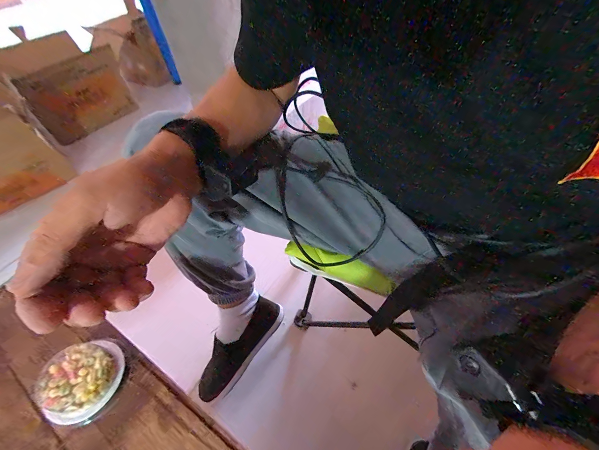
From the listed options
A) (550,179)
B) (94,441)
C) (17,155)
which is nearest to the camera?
(94,441)

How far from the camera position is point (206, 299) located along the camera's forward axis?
0.680 metres

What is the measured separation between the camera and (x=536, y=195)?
0.263 m

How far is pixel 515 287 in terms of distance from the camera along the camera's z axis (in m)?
0.258

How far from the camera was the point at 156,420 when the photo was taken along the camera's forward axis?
234mm

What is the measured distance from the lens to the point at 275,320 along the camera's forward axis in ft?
1.961

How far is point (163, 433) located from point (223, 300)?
30.1 centimetres

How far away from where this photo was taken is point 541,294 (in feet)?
0.788

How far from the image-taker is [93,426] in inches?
9.06

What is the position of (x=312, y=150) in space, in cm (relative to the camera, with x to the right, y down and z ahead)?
(2.0, -10.9, 38.4)

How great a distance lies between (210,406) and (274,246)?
39.2 centimetres

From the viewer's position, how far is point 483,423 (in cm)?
21.7

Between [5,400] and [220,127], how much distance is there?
0.342 metres

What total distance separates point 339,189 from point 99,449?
1.173ft

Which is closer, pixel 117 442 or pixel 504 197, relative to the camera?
pixel 117 442

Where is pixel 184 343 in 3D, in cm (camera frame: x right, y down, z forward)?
(-27.9, 28.5, 63.2)

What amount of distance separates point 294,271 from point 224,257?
13.24 inches

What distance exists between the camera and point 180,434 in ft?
0.749

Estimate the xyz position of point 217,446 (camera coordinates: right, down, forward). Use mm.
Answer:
(-71, 191, 225)

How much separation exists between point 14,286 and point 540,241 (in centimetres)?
41.3

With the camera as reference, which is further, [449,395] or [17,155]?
[17,155]

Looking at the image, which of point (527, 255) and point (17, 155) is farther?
point (17, 155)

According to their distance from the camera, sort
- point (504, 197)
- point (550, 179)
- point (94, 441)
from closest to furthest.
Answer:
point (94, 441) < point (550, 179) < point (504, 197)
